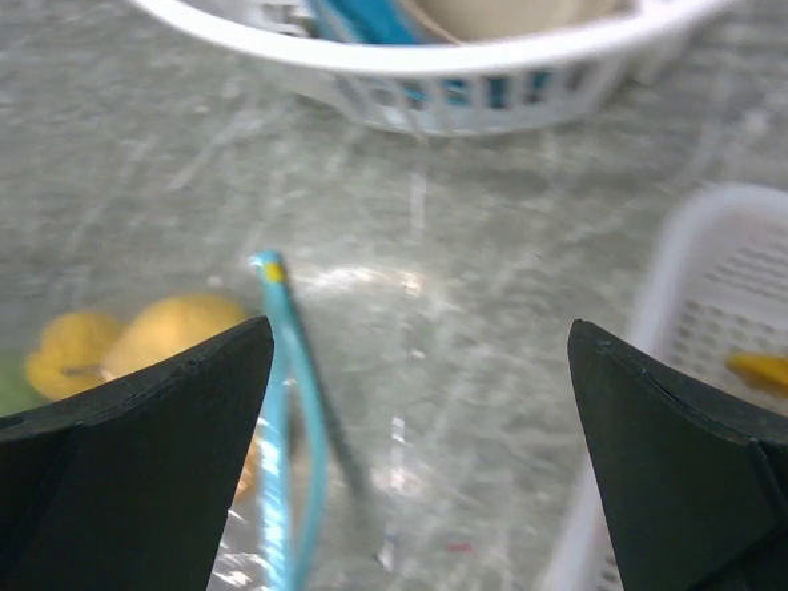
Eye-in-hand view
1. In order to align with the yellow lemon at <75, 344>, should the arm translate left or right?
left
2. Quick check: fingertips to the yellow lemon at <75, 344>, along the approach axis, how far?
0.094 metres
